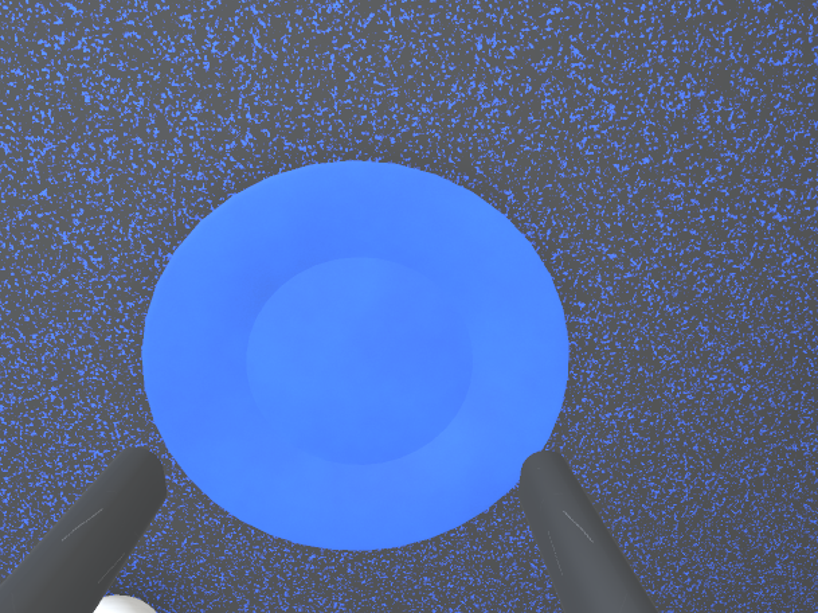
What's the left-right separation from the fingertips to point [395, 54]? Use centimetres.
Right: 1.7 centimeters.
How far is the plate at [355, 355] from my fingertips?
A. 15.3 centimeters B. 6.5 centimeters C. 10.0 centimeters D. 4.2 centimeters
C. 10.0 centimeters
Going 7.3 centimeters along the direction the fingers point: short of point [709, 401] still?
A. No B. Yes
B. Yes
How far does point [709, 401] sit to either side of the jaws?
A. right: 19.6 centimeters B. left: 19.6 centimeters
A. right: 19.6 centimeters
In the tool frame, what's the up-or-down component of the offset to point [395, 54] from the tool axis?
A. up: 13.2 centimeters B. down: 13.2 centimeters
A. up: 13.2 centimeters
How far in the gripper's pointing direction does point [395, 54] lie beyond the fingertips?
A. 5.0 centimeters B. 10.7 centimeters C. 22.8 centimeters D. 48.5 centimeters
B. 10.7 centimeters
